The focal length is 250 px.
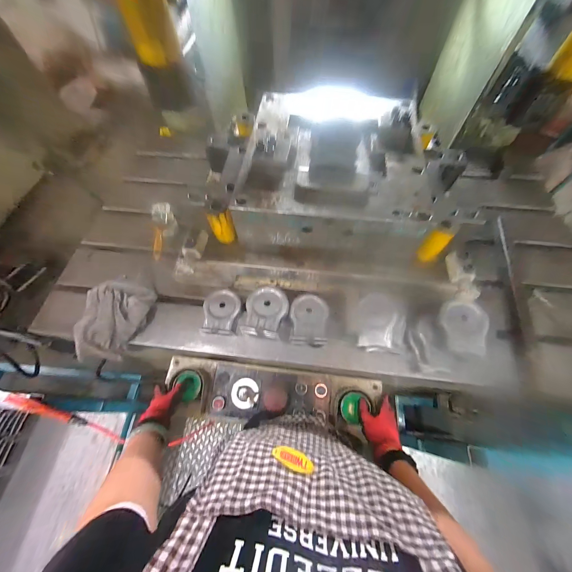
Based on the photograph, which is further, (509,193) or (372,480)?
(509,193)

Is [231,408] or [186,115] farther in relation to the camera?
[186,115]

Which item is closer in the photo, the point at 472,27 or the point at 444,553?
the point at 444,553

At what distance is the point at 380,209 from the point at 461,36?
0.98m

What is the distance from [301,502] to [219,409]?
16.29 inches

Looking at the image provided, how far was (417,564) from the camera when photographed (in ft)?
0.63

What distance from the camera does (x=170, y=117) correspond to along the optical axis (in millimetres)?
942

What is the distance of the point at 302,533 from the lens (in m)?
0.21

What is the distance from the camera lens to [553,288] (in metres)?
0.67

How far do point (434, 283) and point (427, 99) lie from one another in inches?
43.16

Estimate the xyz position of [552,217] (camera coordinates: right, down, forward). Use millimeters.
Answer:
(859, -221, 804)

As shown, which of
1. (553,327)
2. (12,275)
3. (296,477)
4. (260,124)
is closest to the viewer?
(296,477)

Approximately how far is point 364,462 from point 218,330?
0.41 metres

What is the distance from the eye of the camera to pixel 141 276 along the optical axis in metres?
0.65

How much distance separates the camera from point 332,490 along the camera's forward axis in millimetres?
247

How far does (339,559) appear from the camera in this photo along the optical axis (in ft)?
0.65

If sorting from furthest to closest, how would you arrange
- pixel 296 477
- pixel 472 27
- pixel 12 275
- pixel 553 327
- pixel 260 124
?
pixel 12 275 > pixel 472 27 > pixel 553 327 > pixel 260 124 > pixel 296 477

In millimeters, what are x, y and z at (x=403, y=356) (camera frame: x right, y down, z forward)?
(277, 167, 587)

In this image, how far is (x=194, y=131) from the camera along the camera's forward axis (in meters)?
1.00

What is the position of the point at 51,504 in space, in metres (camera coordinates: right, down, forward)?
(-0.739, 0.688, 0.786)

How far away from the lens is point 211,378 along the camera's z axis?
0.65 meters

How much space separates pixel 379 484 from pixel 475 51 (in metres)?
1.24

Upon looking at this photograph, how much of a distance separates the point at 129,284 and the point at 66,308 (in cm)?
24.8
